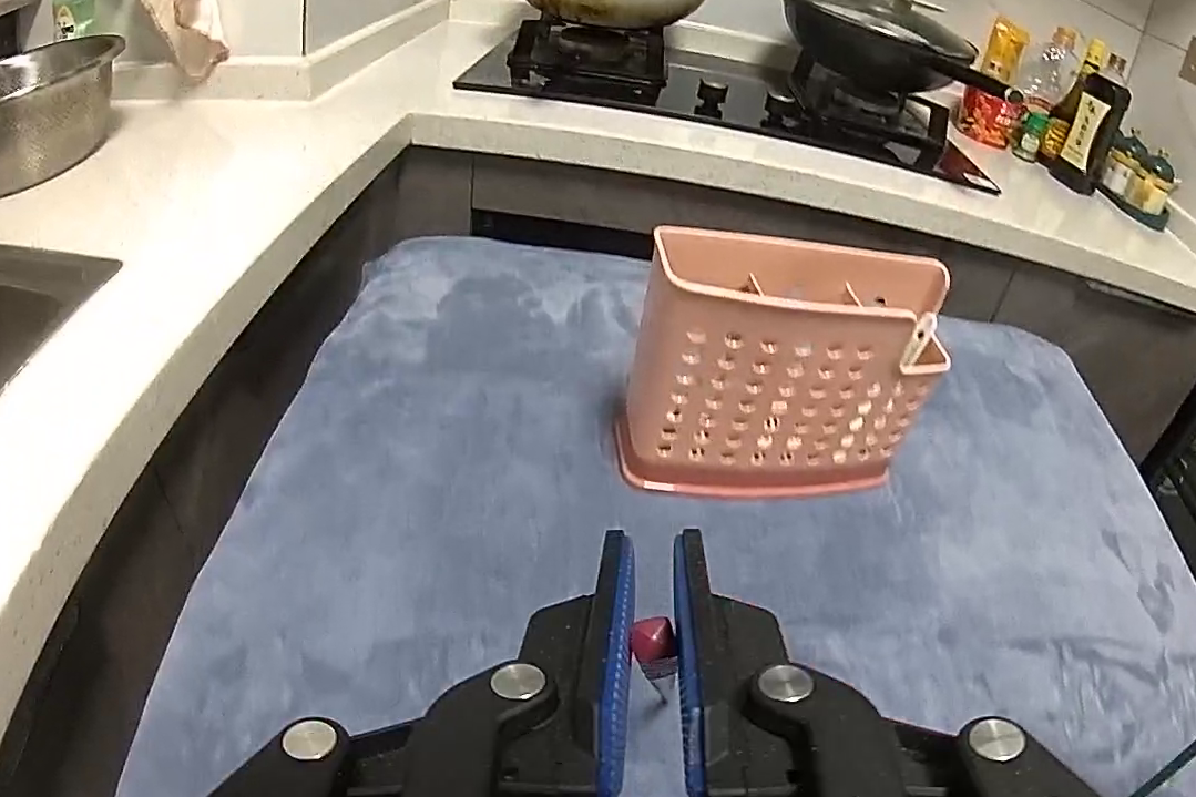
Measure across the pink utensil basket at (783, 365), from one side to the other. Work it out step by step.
True size ≈ 15.8 cm
Opposite edges: (771, 496), (800, 241)
Size in pixels = √((800 − 771)² + (496 − 241)²) = 257 px
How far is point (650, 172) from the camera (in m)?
0.749
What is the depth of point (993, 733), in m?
0.060
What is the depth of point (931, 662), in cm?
34.1
